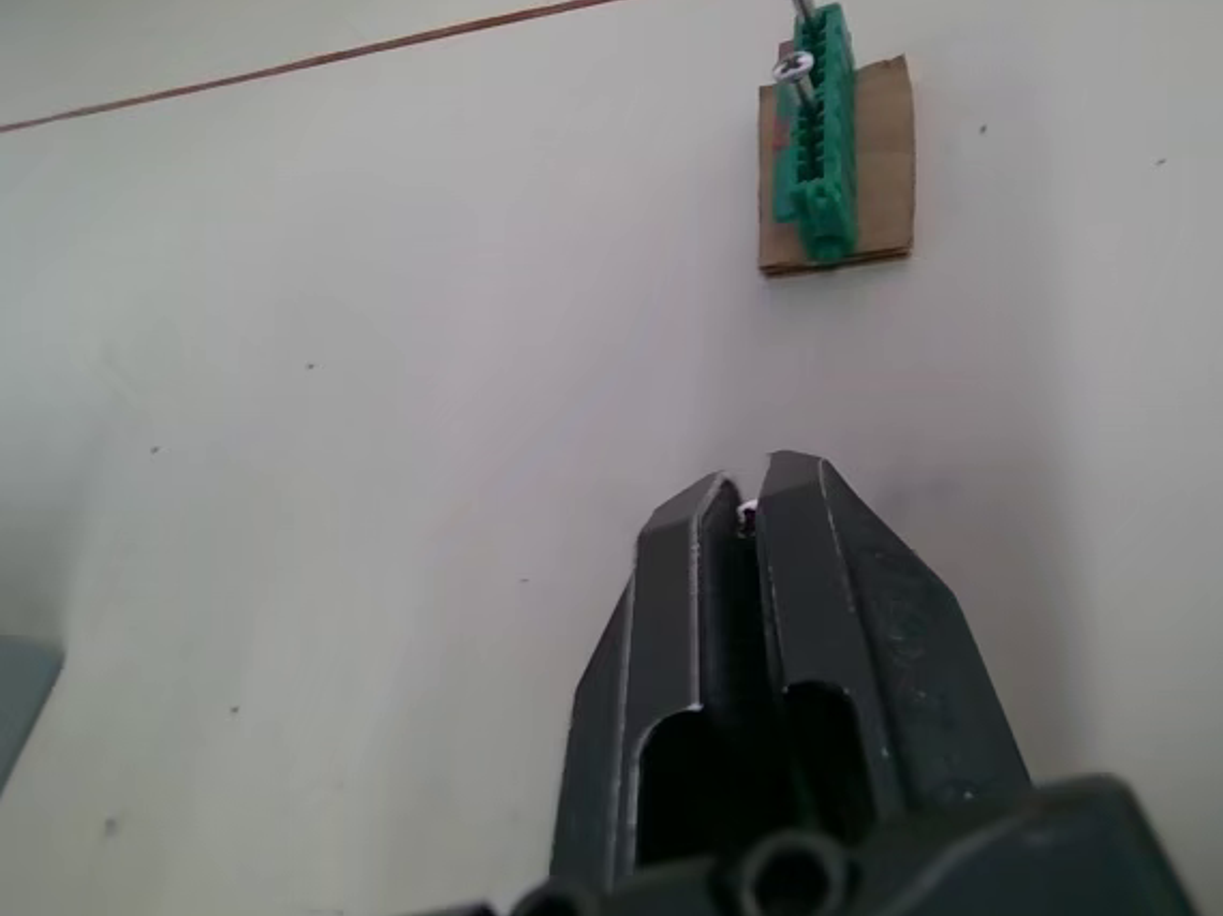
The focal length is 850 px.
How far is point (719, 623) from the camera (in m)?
0.072
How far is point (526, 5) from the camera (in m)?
0.192
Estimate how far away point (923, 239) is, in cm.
13.0
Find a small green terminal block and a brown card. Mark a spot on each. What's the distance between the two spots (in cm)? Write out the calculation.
Small green terminal block: pixel (812, 168), depth ≈ 13.1 cm
Brown card: pixel (885, 110), depth ≈ 14.2 cm
Gap in the image plane ≈ 2.0 cm
Depth gap = 14.2 − 13.1 = 1.1 cm
Total distance = √(gap in the image plane² + depth gap²) = √(2.0² + 1.1²) = 2.3 cm
